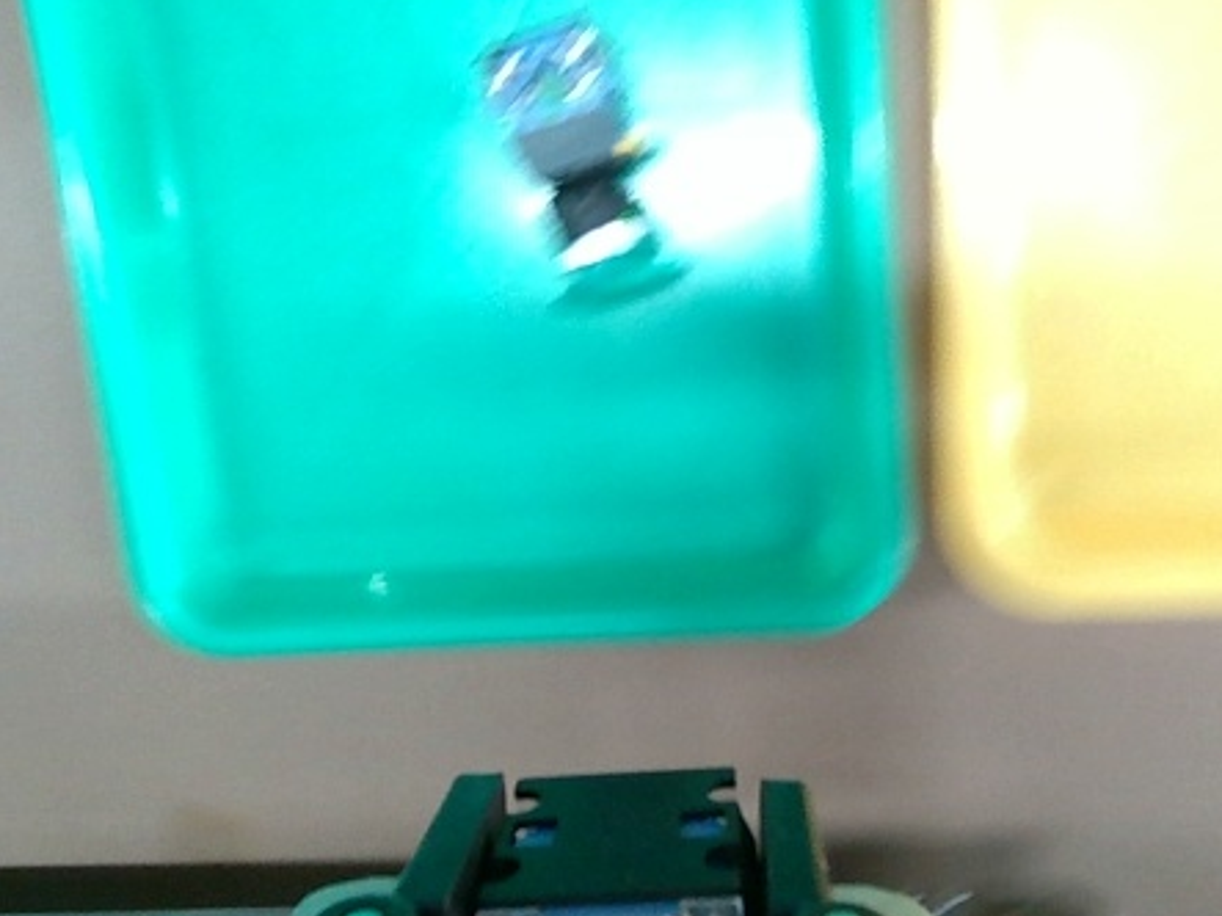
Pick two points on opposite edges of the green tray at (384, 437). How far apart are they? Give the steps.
Physical size ≈ 25.2 cm
Edges: (68, 222), (889, 189)
Size in the image = √((889 − 68)² + (222 − 189)²) = 822 px
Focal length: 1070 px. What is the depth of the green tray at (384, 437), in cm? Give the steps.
Distance from the camera = focal length × physical size ÷ size in the image = 1070 × 25.2 ÷ 822 = 32.8 cm
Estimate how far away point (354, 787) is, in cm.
38.5
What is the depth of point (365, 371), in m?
0.35
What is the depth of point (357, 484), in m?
0.36
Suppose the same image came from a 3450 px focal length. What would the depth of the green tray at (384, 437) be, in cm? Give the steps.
Distance from the camera = focal length × physical size ÷ size in the image = 3450 × 25.2 ÷ 822 = 105.8 cm
